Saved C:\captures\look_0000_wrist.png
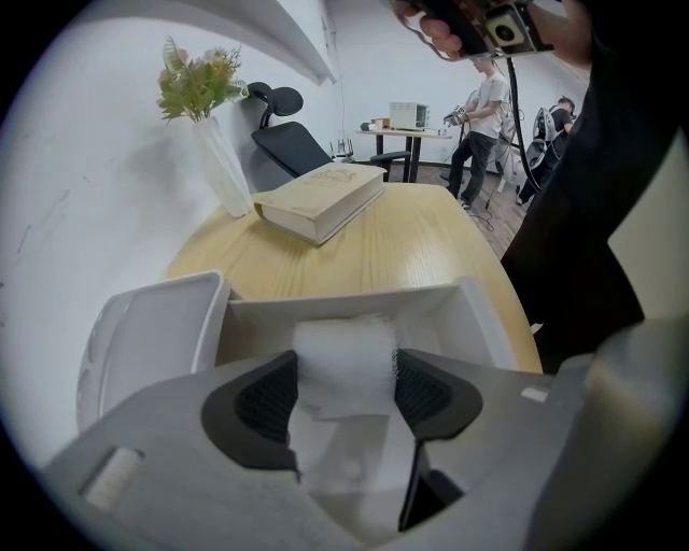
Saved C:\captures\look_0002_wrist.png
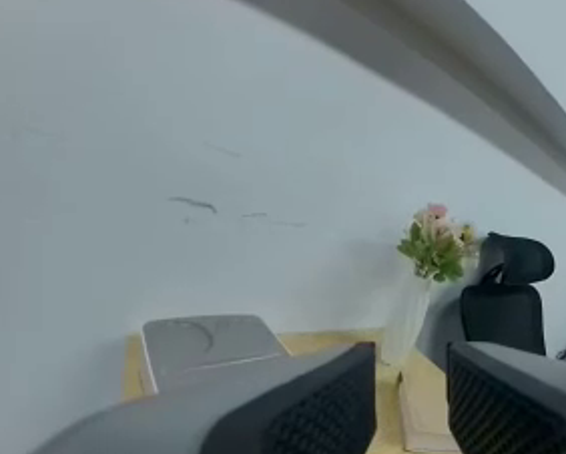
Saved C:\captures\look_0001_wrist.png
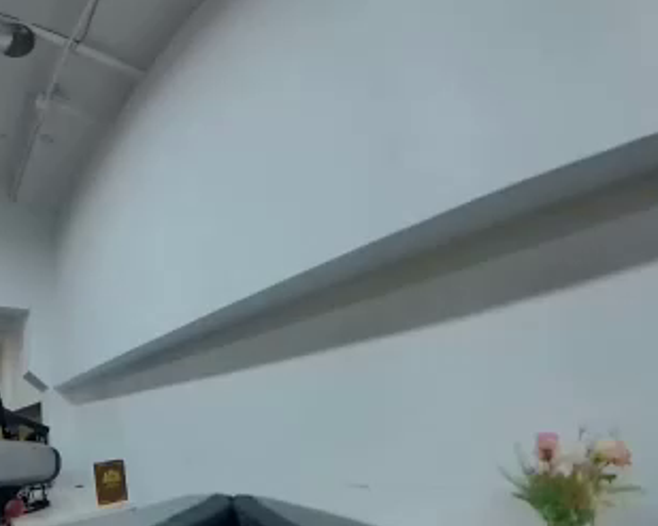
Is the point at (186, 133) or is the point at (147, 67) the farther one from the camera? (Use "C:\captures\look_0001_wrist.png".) the point at (147, 67)
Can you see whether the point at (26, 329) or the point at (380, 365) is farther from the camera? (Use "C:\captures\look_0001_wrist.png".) the point at (26, 329)
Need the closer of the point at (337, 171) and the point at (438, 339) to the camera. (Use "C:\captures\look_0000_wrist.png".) the point at (438, 339)
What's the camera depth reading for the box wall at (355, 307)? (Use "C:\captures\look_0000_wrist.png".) about 11.8 cm
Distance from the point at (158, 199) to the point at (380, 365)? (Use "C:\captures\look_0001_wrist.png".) about 110.6 cm
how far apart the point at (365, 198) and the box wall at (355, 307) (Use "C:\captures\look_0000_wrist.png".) about 24.3 cm
